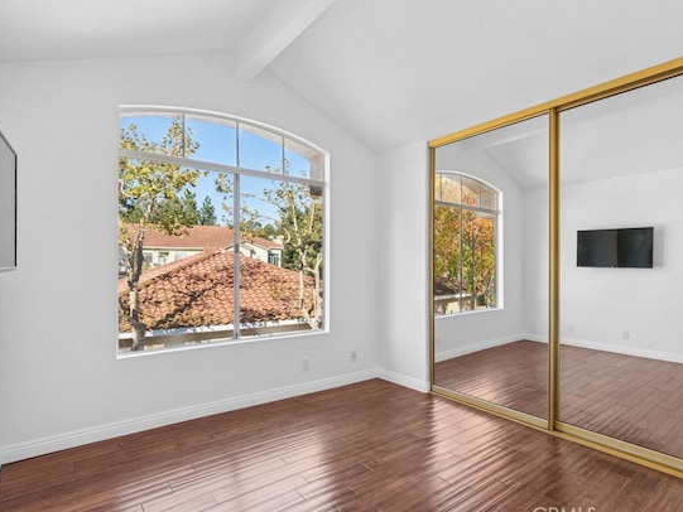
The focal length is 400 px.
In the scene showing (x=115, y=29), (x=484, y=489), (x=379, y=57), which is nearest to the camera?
(x=484, y=489)

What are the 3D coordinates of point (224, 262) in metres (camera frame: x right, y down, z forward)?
(-1.10, 0.07, 3.87)

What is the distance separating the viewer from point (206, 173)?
3.77 metres

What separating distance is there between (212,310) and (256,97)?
208 cm

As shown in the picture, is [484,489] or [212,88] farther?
[212,88]

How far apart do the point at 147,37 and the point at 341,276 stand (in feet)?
8.94

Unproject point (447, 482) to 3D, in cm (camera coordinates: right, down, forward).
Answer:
(66, 140, 244)

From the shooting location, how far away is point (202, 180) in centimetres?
375

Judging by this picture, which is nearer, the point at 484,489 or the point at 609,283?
the point at 484,489

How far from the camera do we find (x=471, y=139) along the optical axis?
12.8ft

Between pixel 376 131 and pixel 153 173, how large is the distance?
224cm

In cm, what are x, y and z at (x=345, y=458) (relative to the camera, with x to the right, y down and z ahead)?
(3, 140, 278)

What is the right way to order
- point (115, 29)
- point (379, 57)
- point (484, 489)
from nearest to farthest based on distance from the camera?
point (484, 489), point (115, 29), point (379, 57)

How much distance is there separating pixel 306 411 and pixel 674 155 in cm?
352

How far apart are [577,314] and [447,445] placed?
4.80 ft

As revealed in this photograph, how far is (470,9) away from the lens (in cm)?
266

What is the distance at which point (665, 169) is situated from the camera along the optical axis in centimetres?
271

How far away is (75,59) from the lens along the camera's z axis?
3.11 meters

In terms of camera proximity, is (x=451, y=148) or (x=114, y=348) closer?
(x=114, y=348)

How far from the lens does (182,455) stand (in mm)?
2886

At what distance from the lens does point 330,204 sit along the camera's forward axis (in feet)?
14.4

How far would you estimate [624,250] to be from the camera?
9.99 feet

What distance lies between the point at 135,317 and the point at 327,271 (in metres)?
1.84
